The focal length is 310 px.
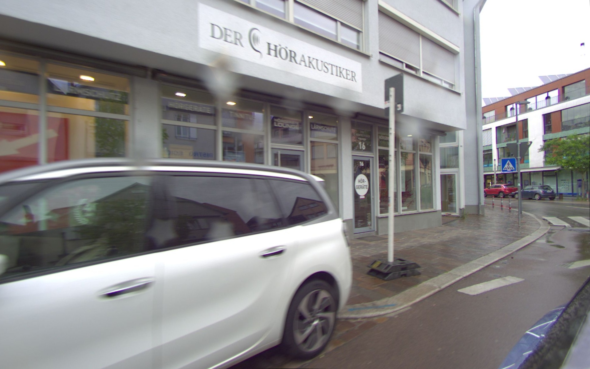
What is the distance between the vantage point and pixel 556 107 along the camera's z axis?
33.4 m

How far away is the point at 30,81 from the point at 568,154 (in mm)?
43612

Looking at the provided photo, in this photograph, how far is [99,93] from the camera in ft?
15.8

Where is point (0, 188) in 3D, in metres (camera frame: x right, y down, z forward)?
(-1.39, 0.03, 1.46)

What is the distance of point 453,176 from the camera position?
57.6ft

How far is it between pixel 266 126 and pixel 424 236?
18.3 ft

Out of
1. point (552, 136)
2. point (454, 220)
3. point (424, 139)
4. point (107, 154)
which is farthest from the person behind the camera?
point (552, 136)

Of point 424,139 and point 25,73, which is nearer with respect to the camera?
point 25,73

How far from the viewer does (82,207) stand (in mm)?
1575

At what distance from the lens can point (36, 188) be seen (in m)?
1.56

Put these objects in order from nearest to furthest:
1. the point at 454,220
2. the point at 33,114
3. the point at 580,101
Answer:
the point at 33,114 → the point at 454,220 → the point at 580,101

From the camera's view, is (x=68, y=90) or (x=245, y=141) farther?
(x=245, y=141)

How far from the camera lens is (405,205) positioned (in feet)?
33.8

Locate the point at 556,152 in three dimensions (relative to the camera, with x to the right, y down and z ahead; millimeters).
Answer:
(27065, -2756, 31095)

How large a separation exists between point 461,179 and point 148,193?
622 inches

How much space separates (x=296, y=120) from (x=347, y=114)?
151 centimetres

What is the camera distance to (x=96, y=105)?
562 cm

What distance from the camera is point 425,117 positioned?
9.01m

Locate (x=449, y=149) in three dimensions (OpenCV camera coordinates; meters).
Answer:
(9.04, -1.72, 17.46)

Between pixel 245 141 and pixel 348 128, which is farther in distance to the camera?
pixel 245 141

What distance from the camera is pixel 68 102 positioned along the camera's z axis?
5.37m

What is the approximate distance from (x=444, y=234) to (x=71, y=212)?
9.58 m

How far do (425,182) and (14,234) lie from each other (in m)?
11.8
